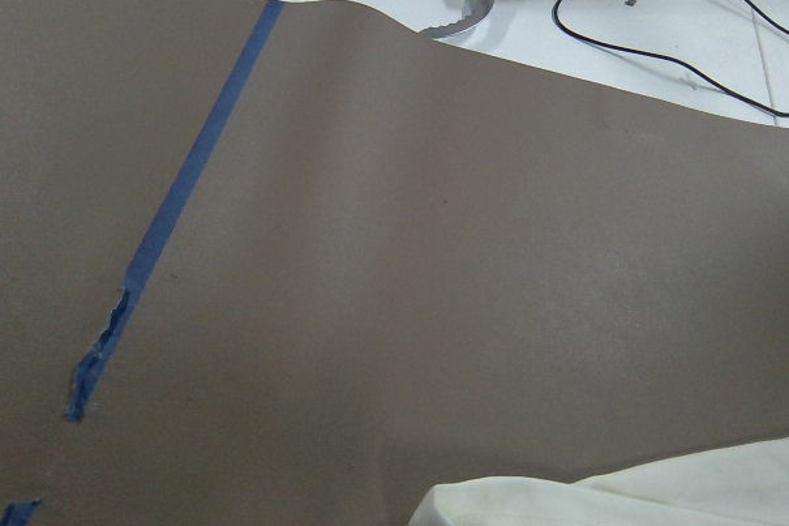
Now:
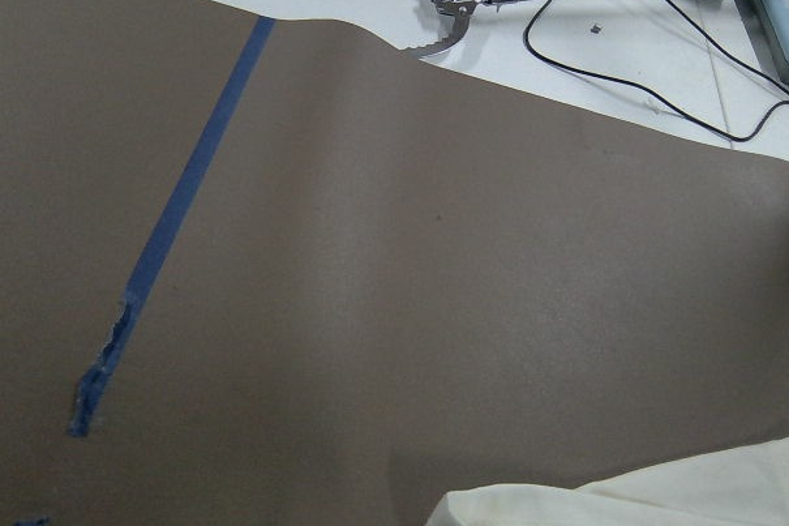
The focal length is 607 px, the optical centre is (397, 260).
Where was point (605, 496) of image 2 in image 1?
[606, 491]
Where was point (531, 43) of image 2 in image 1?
[560, 19]
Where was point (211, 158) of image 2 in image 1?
[214, 144]
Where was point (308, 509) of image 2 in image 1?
[297, 498]
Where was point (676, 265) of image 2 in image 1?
[699, 249]
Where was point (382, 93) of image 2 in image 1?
[391, 74]
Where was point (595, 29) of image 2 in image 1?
[630, 1]
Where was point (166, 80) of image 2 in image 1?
[172, 67]
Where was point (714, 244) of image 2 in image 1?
[742, 227]
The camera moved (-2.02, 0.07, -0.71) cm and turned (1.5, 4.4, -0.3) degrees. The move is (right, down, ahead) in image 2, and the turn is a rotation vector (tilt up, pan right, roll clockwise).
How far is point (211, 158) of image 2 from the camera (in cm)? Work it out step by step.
Same point in image 1: (214, 144)
Lens distortion: small
Without the rotation = (214, 144) rotated by (-1.5, -4.4, 0.3) degrees = (163, 156)
Shift in x = 163 - 211 = -48 px
Pixels from centre = 163 - 397 = -234 px
Depth = (focal length * move right - pixels from centre * move ahead) / shift = (607 * (-2.02) - (-234) * (-0.71)) / (-48) = (-1226.14 - 166.14) / (-48) = -1392.28 / (-48) = 29.0 cm
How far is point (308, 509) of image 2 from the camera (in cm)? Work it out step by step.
Same point in image 1: (297, 498)
Lens distortion: small
Without the rotation = (297, 498) rotated by (-1.5, -4.4, 0.3) degrees = (246, 520)
Shift in x = 246 - 308 = -62 px
Pixels from centre = 246 - 397 = -151 px
Depth = (focal length * move right - pixels from centre * move ahead) / shift = (607 * (-2.02) - (-151) * (-0.71)) / (-62) = (-1226.14 - 107.21) / (-62) = -1333.35 / (-62) = 21.5 cm
